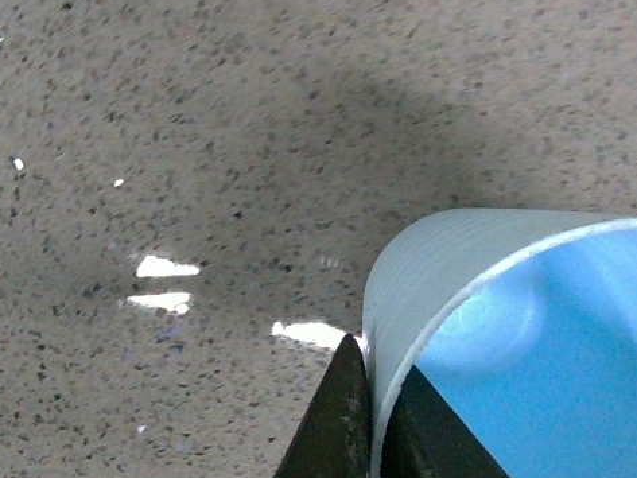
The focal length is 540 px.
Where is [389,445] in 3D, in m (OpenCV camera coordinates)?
(0.011, 0.031, 0.078)

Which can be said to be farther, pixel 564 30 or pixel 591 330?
pixel 564 30

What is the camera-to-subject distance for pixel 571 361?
0.149 m

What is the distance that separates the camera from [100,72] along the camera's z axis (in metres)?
0.152

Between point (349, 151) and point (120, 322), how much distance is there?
0.087 m

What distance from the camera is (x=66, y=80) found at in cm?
15.1

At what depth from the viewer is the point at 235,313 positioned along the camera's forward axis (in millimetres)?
167

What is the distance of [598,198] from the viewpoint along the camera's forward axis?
183mm

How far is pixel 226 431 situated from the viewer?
17.1 centimetres

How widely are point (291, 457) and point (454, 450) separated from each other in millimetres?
21

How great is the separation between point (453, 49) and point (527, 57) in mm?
25

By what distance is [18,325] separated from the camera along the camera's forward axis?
15.6 centimetres

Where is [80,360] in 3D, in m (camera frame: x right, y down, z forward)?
(-0.073, 0.037, 0.161)

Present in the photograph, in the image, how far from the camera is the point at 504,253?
76mm

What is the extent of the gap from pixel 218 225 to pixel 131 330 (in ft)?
0.137

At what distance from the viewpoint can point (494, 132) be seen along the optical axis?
0.174 metres

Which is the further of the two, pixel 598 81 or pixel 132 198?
pixel 598 81

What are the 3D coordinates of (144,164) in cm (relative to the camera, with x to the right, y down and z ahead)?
(-5.1, -2.2, 15.7)

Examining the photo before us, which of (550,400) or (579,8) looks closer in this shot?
(550,400)

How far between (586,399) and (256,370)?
3.74 inches

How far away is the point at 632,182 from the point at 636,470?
0.105m
